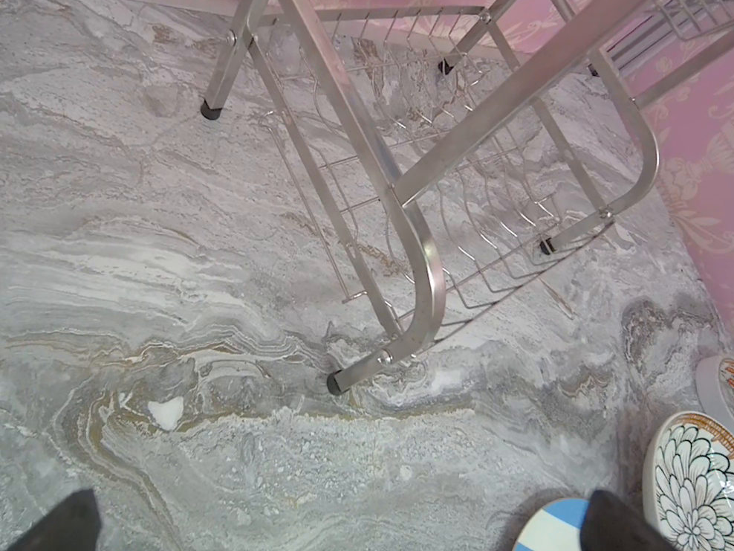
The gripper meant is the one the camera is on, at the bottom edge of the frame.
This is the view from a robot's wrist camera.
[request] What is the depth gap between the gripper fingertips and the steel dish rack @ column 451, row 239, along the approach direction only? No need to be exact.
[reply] 36 cm.
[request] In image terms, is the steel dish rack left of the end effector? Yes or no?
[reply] No.
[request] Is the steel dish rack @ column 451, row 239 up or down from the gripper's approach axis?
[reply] Down.
